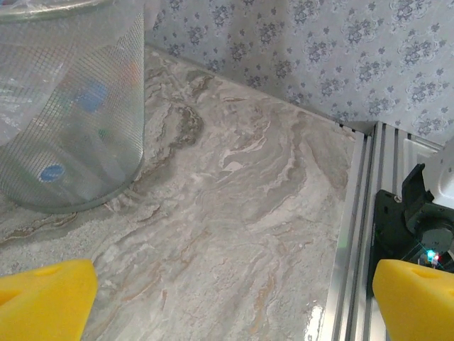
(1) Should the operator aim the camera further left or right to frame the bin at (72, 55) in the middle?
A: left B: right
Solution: A
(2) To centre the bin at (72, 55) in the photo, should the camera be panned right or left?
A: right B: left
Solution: B
